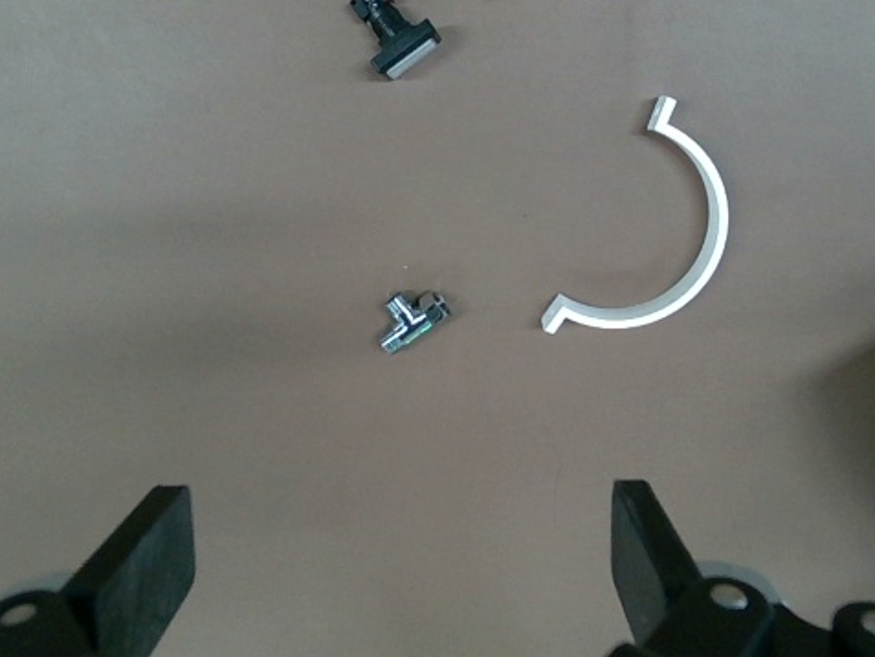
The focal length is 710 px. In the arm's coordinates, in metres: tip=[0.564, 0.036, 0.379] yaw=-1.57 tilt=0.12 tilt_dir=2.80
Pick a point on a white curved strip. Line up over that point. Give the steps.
White curved strip: pixel (565, 309)
Where the gripper would land: (457, 210)
Offset right in the picture: about 0.082 m
Offset up in the picture: about -0.075 m
Picture right, in the arm's axes = (cos(yaw), sin(yaw)) = (cos(-1.57), sin(-1.57)) = (0.001, -1.000)
Picture up, in the arm's axes = (-sin(yaw), cos(yaw)) = (1.000, 0.001)
Move = offset right * picture right + offset up * picture up = 0.082 * (0.001, -1.000) + (-0.075) * (1.000, 0.001) = (-0.075, -0.082) m
Goal = tip + move = (0.564, 0.036) + (-0.075, -0.082) = (0.489, -0.046) m
Distance to move = sqrt((-0.075)^2 + (-0.082)^2) = 0.111 m
Lined up to begin with (within 0.02 m)? 0.111 >= 0.02, so no
